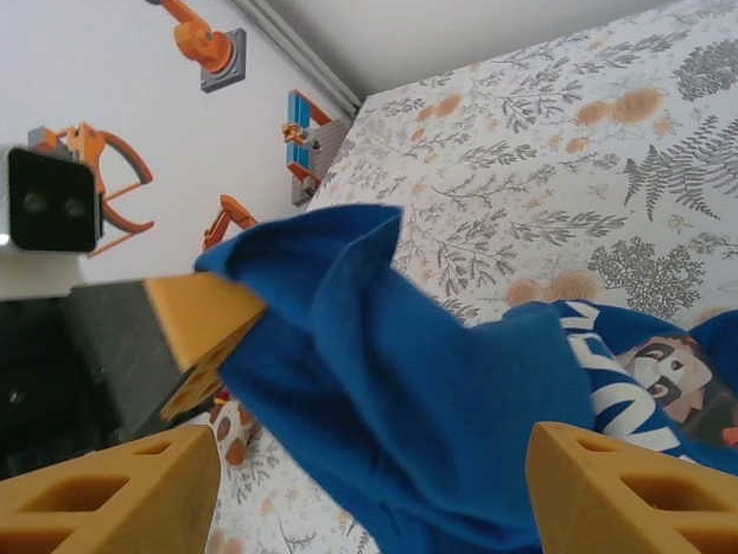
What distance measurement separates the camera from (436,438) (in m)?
0.14

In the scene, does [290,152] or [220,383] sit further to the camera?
[290,152]

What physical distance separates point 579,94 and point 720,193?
0.20m

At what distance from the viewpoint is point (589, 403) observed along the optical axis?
0.569 feet

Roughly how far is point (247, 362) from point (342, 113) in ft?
2.58

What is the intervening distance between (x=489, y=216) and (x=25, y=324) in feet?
1.34

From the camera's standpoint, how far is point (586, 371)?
19.4cm

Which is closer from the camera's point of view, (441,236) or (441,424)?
(441,424)

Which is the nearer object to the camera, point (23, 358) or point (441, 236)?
point (23, 358)

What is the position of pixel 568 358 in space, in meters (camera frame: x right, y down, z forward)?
(0.073, 0.030, 0.169)

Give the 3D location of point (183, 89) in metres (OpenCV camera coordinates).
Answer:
(-0.283, -0.286, 0.708)

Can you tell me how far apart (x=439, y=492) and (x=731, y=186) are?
1.088 feet

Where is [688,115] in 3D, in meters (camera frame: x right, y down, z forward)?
(0.264, -0.134, 0.382)

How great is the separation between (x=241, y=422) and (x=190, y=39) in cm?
56.8

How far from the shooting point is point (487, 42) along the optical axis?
0.65 m

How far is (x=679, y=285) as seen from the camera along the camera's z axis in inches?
12.75

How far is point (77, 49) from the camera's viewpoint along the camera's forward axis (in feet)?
2.03

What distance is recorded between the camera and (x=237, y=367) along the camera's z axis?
18.3 centimetres

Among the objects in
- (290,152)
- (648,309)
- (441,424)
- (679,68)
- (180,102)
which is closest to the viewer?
(441,424)

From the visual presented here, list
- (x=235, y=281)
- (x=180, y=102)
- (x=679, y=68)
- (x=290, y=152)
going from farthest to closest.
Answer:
(x=290, y=152), (x=180, y=102), (x=679, y=68), (x=235, y=281)

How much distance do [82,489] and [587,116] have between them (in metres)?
0.50

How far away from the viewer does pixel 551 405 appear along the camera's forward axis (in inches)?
6.32

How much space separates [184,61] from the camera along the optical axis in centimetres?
70.5
